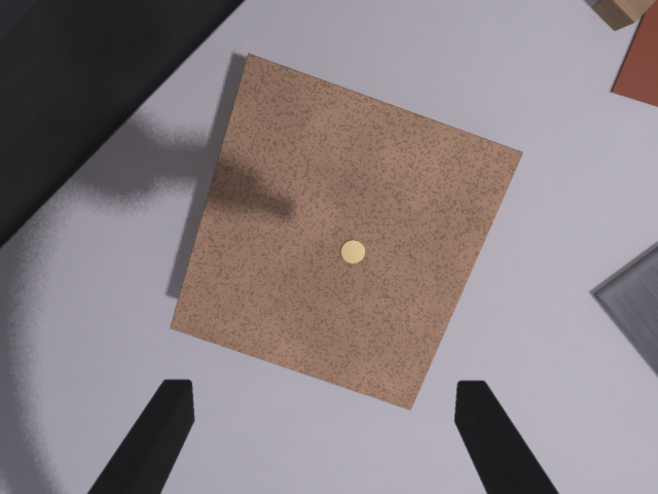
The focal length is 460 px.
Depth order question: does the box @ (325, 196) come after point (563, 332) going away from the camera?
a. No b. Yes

a

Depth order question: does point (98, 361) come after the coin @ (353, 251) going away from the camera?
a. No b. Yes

b

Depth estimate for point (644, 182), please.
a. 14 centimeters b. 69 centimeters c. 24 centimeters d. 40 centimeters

d

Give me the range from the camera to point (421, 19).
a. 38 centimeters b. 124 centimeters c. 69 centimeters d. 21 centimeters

a

